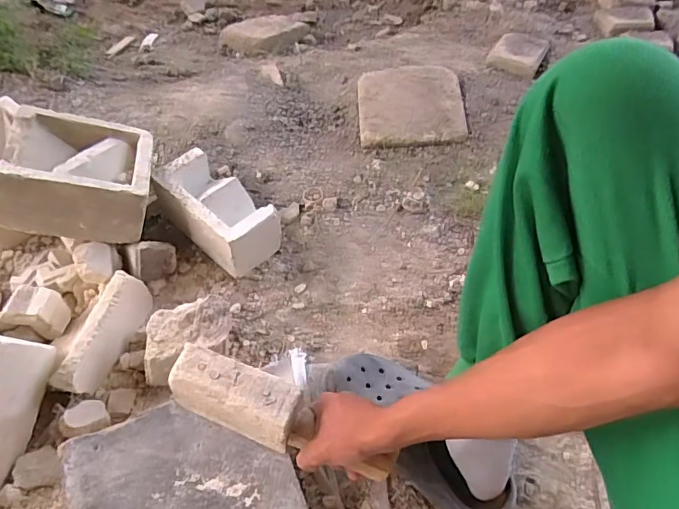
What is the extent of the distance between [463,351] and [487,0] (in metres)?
1.106

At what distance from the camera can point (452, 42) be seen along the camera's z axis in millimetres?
1175

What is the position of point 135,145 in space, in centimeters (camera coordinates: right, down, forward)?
(-33.6, -17.9, 82.6)

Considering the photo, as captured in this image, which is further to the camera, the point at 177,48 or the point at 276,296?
the point at 177,48

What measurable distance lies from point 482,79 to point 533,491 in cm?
75.6

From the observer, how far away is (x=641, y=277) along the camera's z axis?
36.3 centimetres

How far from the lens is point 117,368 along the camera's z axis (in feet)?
2.316

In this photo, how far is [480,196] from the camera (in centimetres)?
87.9

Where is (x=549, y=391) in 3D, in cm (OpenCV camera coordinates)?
(15.5, 10.1, 37.0)

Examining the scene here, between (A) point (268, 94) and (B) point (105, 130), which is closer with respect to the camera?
(B) point (105, 130)

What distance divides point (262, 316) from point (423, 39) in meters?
0.811

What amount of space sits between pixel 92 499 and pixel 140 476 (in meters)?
0.051

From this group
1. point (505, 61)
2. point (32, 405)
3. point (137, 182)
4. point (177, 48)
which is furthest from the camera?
point (177, 48)

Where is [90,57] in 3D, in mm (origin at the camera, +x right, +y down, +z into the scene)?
(-687, -546, 1385)

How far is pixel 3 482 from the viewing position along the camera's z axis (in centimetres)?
60.0

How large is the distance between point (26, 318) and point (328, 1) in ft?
4.431

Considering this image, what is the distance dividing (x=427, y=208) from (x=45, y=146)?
2.022 ft

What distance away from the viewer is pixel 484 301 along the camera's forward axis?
47.6 centimetres

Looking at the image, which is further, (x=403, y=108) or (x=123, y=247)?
(x=403, y=108)

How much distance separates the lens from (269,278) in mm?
811

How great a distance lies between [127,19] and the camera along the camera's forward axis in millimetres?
1563

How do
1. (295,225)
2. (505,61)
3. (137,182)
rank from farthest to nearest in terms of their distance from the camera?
(505,61), (295,225), (137,182)

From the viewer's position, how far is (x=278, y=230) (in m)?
0.819
